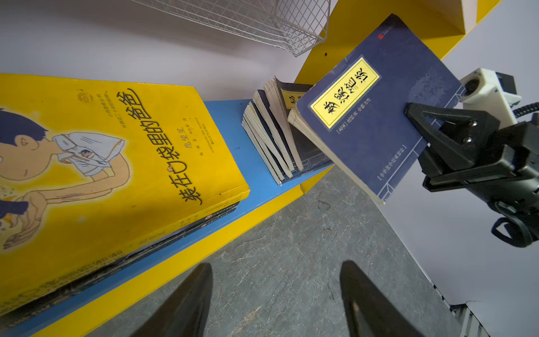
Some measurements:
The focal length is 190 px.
(1) If the cartoon boy were shoved to the right across the picture, would it head toward the middle or the edge?
(A) the middle
(B) the edge
Solution: A
(2) Dragging a cursor across the photo from the right edge to the left edge, which would it pass first, the cartoon boy or the book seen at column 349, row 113?
(A) the book
(B) the cartoon boy
Solution: A
(3) If I tell the robot to shift its gripper leftward in the camera frame, will that help it reach the book?
(A) yes
(B) no
Solution: B
